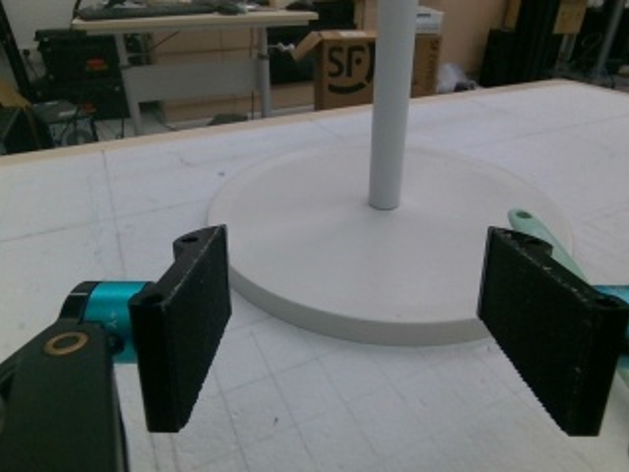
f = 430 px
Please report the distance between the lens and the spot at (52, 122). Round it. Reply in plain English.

Measured from the camera, the spot at (52, 122) is 140 cm away.

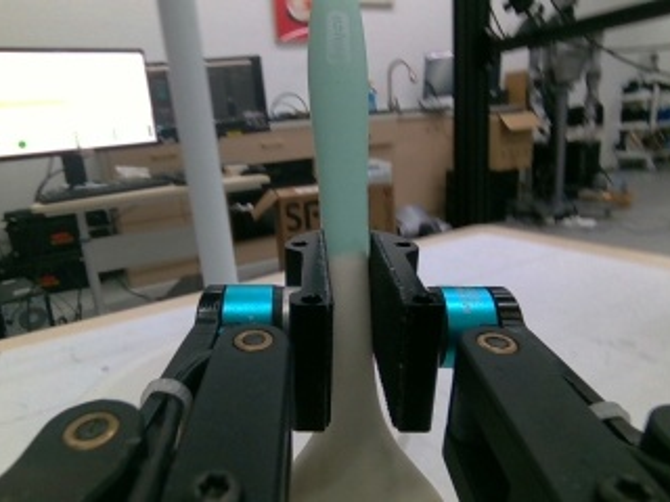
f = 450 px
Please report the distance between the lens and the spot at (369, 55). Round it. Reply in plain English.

Measured from the camera, the spot at (369, 55) is 342 cm away.

